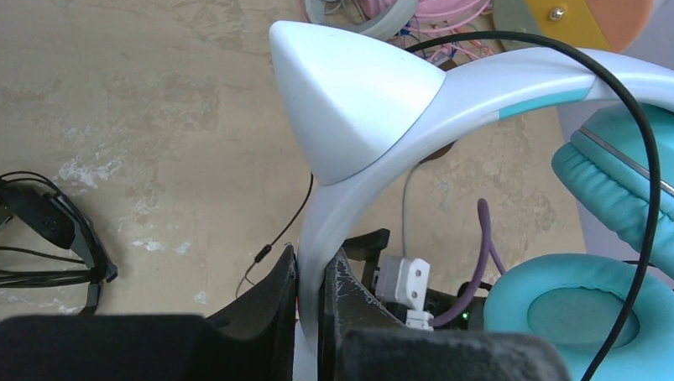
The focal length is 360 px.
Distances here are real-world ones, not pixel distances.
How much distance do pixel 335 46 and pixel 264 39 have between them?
0.51 meters

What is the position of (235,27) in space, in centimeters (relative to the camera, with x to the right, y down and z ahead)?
(-15.3, -24.6, 54.2)

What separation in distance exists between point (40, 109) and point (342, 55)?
50.2 centimetres

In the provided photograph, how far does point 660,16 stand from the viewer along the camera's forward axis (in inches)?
25.61

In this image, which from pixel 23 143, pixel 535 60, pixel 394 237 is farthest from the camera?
pixel 394 237

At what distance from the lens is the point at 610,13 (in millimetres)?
566

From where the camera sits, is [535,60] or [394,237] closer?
[535,60]

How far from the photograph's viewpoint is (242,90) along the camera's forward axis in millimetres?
533

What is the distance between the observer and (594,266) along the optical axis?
17.9cm

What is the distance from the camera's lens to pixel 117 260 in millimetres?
446

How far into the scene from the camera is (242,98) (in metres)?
0.53

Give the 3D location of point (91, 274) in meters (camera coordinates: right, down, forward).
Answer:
(-0.272, 0.094, 0.397)

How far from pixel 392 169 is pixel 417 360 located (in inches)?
2.74

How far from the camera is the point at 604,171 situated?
0.376 feet

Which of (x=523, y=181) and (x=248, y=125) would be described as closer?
(x=248, y=125)

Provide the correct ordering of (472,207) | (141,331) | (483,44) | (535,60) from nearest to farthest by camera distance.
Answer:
(141,331) < (535,60) < (472,207) < (483,44)

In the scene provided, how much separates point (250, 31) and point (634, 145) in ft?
1.79

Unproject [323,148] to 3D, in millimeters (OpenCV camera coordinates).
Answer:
(-4, -12, 102)

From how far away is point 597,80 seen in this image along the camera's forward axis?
89 millimetres

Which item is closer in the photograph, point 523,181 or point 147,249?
point 147,249

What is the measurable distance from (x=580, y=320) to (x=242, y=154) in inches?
17.64

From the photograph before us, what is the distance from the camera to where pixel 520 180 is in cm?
71.9
